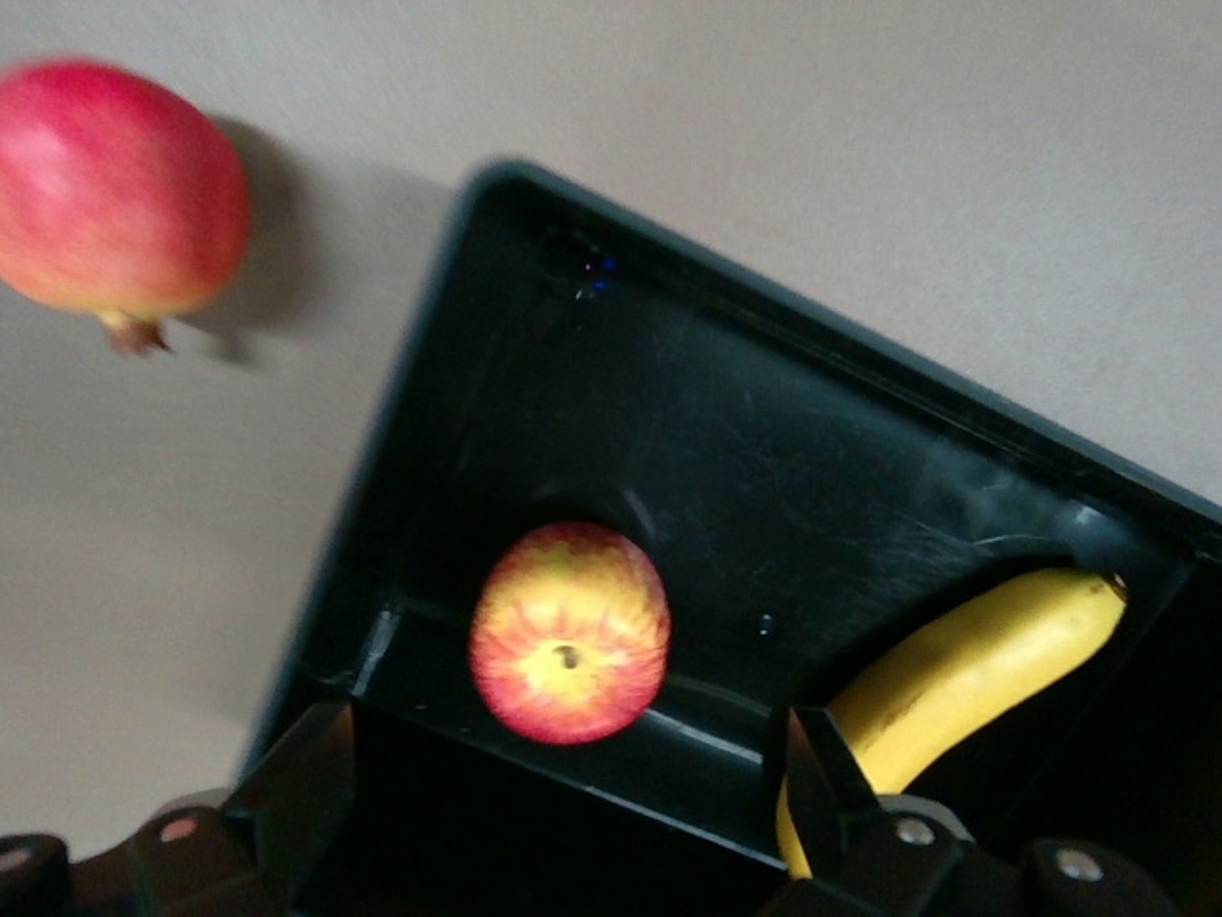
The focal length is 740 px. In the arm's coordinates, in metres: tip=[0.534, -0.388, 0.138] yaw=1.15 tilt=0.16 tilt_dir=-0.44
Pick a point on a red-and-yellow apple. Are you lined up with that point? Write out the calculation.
Red-and-yellow apple: pixel (571, 631)
Going straight down, the gripper lands at: (585, 597)
Error right in the image ≈ -0.005 m
Error up in the image ≈ -0.011 m
Image right, in the arm's axes = (cos(yaw), sin(yaw)) = (cos(1.15), sin(1.15)) = (0.408, 0.913)
Image up, in the arm's axes = (-sin(yaw), cos(yaw)) = (-0.913, 0.408)
Move = error right · image right + error up · image up = -0.005 · (0.408, 0.913) + (-0.011) · (-0.913, 0.408) = (0.008, -0.009) m
Target = tip + move = (0.534, -0.388) + (0.008, -0.009) = (0.542, -0.397) m
Length of the move = √(0.008² + (-0.009)²) = 0.012 m
Lined up (within 0.02 m)? 0.012 < 0.02, so yes
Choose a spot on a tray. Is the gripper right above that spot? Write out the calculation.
Tray: pixel (764, 459)
Going straight down, the gripper lands at: (585, 597)
Error right in the image ≈ 0.070 m
Error up in the image ≈ 0.029 m
Image right, in the arm's axes = (cos(yaw), sin(yaw)) = (cos(1.15), sin(1.15)) = (0.408, 0.913)
Image up, in the arm's axes = (-sin(yaw), cos(yaw)) = (-0.913, 0.408)
Move = error right · image right + error up · image up = 0.070 · (0.408, 0.913) + 0.029 · (-0.913, 0.408) = (0.002, 0.076) m
Target = tip + move = (0.534, -0.388) + (0.002, 0.076) = (0.536, -0.312) m
Length of the move = √(0.002² + 0.076²) = 0.076 m
Lined up (within 0.02 m)? 0.076 ≥ 0.02, so no
